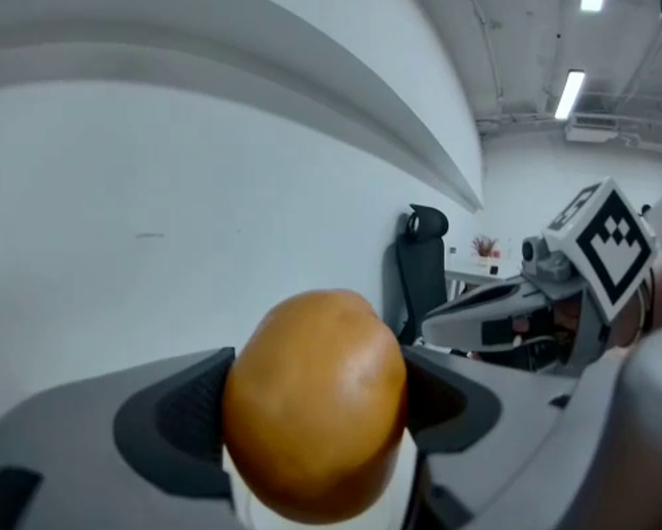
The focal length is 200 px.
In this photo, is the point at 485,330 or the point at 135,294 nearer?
the point at 485,330

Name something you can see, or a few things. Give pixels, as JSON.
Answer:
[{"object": "food", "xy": [312, 397]}]

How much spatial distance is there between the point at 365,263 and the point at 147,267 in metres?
0.670

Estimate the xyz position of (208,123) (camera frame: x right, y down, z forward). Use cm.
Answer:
(-23.9, -27.7, 30.1)

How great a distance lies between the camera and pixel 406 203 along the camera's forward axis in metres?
0.988

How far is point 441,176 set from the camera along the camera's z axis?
147.9 centimetres

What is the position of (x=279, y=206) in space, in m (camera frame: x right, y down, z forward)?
(-0.123, -0.141, 0.459)

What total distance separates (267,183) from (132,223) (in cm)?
28.6

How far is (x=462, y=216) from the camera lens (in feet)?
7.907

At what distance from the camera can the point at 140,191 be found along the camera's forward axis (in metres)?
0.246

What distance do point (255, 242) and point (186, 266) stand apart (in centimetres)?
15.5

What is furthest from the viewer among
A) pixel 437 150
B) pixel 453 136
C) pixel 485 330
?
pixel 453 136

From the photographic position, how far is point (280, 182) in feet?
1.472

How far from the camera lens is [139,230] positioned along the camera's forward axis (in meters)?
0.257

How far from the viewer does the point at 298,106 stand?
17.33 inches

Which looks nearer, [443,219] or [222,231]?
[222,231]

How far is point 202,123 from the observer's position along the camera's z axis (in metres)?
0.292

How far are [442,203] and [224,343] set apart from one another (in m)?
1.774
